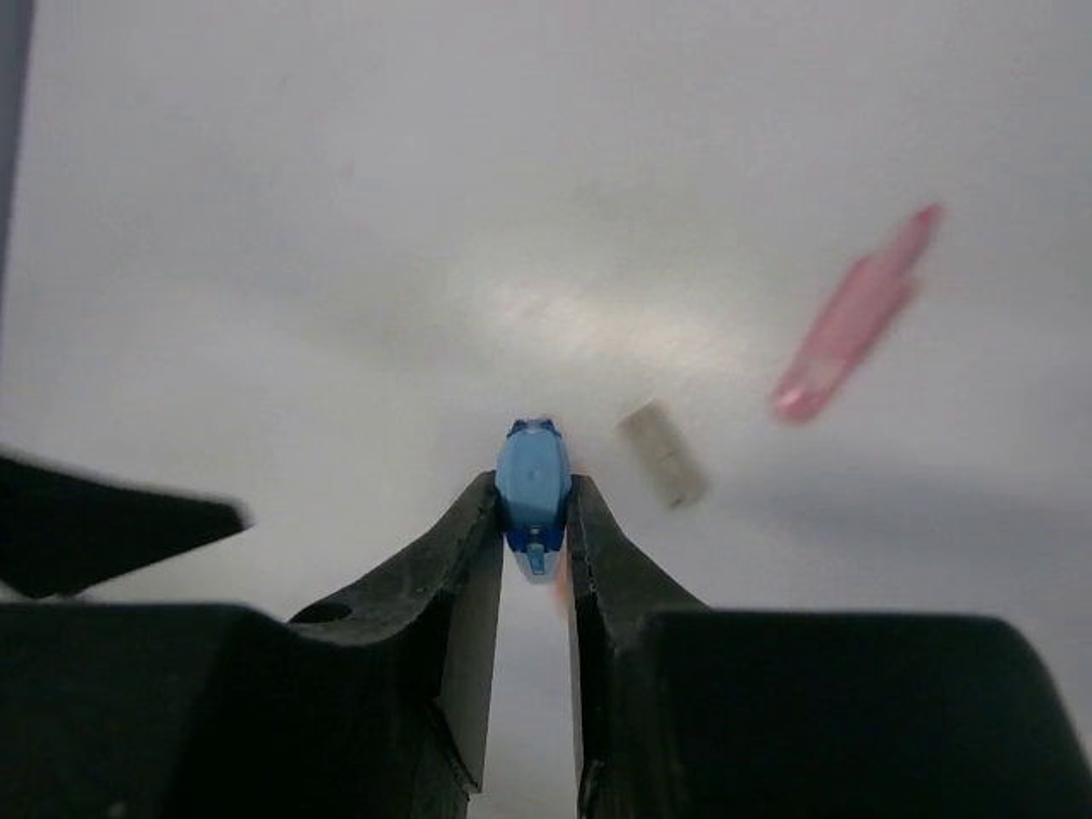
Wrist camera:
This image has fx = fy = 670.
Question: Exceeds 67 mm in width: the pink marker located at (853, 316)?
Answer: no

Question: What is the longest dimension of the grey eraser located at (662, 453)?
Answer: approx. 2.2 in

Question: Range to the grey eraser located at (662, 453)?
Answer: approx. 13.7 in

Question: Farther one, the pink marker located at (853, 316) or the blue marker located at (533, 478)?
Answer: the pink marker

